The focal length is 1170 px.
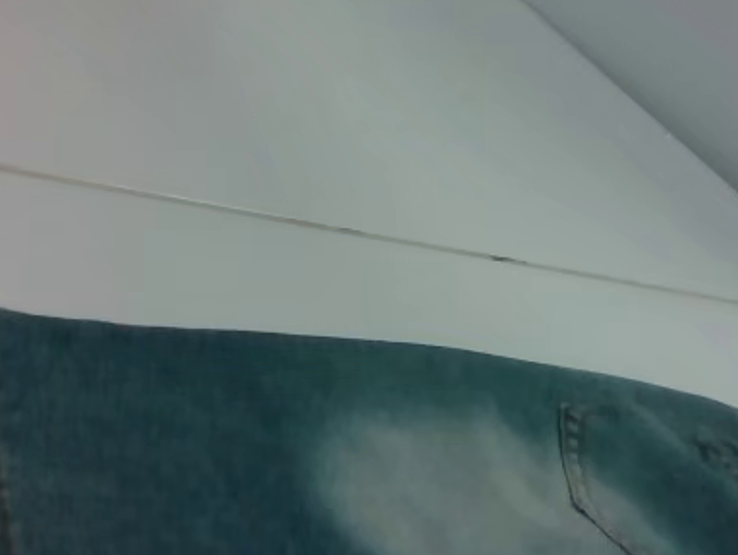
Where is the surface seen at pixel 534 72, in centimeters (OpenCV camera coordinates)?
(14.4, -17.9, 103.5)

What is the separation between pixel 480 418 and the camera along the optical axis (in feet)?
1.511

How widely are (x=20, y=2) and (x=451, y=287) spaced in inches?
9.72

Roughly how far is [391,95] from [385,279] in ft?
0.849

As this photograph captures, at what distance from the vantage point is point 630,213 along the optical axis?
831mm

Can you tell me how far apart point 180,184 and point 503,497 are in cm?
19.0

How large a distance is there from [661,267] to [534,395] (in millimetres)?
298

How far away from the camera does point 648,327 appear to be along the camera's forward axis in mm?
660

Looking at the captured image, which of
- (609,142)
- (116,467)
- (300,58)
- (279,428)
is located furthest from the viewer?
(609,142)

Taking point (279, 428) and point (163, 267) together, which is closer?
point (279, 428)

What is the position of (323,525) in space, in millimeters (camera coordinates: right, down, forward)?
(-14, 76, 358)

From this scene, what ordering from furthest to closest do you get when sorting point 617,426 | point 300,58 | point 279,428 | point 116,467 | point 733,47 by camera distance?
point 733,47 → point 300,58 → point 617,426 → point 279,428 → point 116,467

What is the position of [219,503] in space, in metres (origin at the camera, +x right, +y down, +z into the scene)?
(-0.043, 0.066, 0.340)

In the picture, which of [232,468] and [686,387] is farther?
[686,387]

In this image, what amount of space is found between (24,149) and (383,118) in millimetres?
298

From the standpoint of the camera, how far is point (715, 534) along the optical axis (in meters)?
0.471

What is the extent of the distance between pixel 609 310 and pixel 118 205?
30.5cm

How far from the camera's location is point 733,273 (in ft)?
2.767

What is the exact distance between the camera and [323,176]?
0.588m

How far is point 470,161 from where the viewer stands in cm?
73.3

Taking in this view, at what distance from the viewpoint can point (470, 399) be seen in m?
0.465

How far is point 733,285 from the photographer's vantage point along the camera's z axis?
0.820 meters
